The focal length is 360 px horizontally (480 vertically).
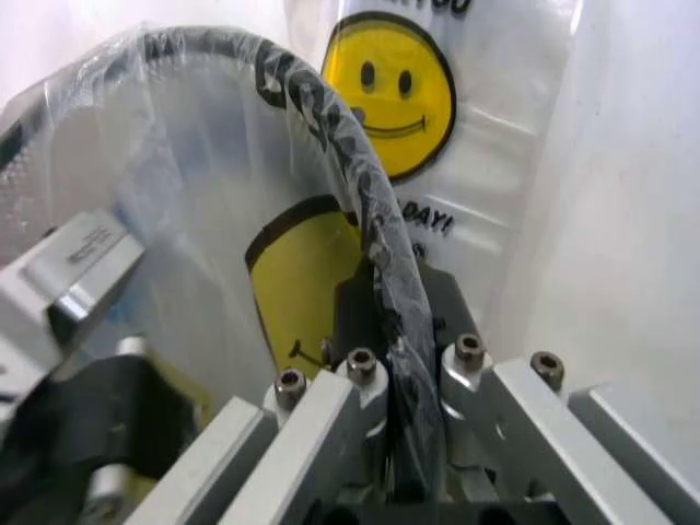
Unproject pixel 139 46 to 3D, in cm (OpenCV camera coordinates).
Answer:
(-8.0, -6.4, 13.7)

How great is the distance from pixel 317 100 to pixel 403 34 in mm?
248

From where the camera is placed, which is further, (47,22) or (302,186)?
(47,22)

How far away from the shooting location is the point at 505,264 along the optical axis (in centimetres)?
37.8

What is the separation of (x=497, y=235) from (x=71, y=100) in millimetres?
352

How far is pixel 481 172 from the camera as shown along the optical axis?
0.355 m

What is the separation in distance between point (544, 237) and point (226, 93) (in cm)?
35.3

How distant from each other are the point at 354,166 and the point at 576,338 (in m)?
0.399

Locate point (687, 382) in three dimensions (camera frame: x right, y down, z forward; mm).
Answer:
(360, 93, 369)

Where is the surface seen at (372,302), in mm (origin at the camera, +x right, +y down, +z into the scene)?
(8, 8, 103)

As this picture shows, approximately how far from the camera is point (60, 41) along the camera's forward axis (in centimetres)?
54.0

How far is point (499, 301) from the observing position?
15.73 inches

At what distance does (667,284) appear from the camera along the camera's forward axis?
1.131 feet

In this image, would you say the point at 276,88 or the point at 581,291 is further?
the point at 581,291

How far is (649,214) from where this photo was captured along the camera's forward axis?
33.1 cm

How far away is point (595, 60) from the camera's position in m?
0.307

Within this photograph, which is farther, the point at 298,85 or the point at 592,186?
the point at 592,186

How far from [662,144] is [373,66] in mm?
261

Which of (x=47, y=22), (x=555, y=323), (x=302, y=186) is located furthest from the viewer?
(x=47, y=22)

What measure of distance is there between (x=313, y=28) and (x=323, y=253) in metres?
0.283

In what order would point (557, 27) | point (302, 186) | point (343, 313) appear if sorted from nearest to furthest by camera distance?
point (343, 313) → point (302, 186) → point (557, 27)

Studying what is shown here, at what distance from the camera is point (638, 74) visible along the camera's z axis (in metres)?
0.299

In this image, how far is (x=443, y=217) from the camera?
385mm
